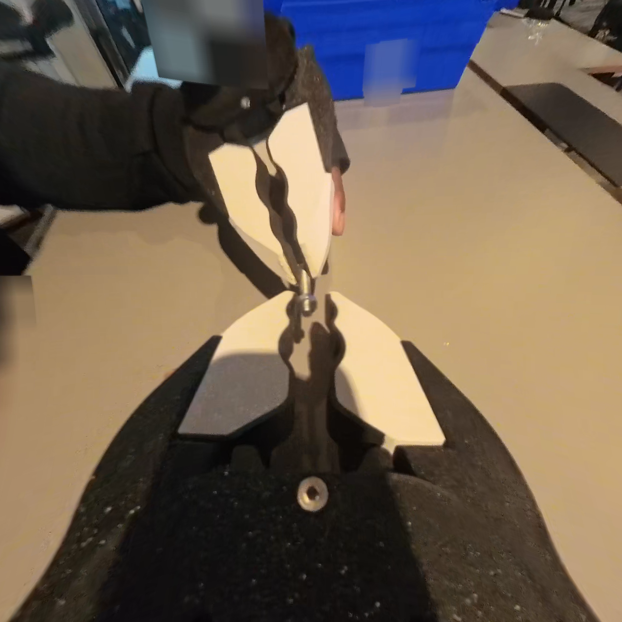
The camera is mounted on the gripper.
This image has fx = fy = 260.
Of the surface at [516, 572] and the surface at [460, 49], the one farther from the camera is the surface at [460, 49].
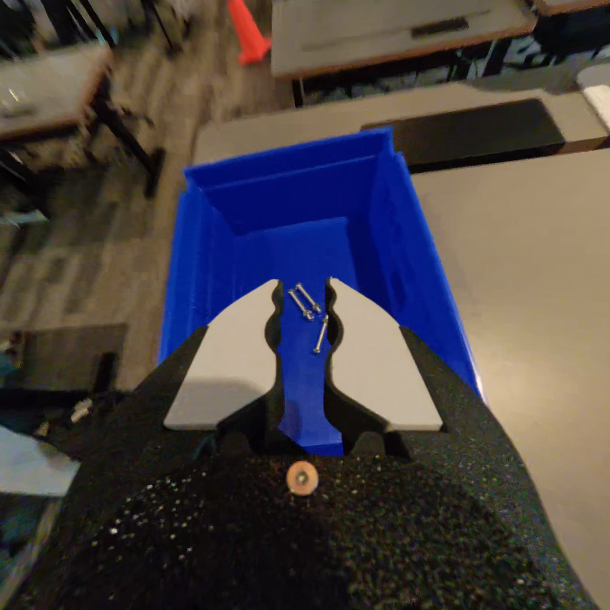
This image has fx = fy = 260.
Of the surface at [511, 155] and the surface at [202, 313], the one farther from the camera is the surface at [511, 155].
